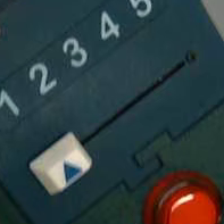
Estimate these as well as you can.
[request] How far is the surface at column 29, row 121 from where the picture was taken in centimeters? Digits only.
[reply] 17
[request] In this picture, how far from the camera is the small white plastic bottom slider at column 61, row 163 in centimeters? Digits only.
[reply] 17
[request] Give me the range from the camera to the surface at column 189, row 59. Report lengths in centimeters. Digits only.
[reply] 19
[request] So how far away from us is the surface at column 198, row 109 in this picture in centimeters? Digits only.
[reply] 20
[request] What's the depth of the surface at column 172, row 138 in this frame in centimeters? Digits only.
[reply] 20
